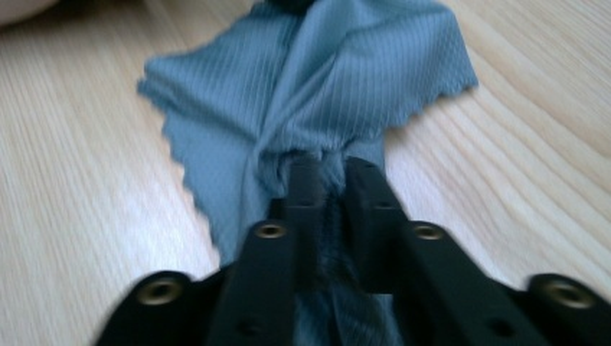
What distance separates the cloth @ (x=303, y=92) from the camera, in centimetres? Approximately 12.3 cm.
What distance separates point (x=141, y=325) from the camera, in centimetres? Approximately 5.2 cm.
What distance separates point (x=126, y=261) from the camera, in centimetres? Approximately 12.0 cm.
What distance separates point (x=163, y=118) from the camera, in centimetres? Approximately 14.1 cm.
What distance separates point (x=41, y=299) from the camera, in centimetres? Approximately 11.5 cm.
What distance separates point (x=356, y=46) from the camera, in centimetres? Approximately 12.2 cm.
